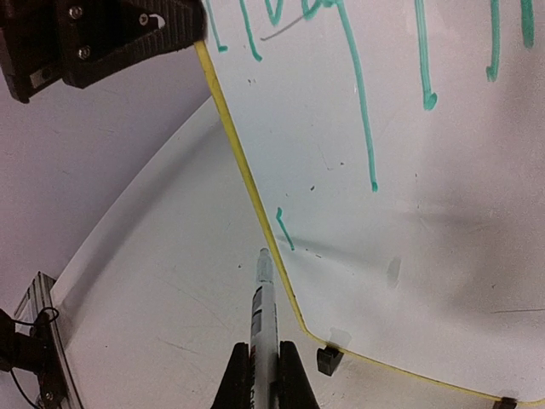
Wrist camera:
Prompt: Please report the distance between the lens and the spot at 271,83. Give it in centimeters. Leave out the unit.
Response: 10.1

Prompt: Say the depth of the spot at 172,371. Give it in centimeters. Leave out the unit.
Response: 29.1

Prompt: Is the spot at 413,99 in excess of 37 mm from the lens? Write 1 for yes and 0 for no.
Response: 1

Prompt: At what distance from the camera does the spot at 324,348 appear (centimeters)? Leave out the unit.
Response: 24.2

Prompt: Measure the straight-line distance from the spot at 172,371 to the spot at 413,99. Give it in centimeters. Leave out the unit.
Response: 34.6

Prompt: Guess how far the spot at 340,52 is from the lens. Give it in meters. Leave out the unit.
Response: 0.080

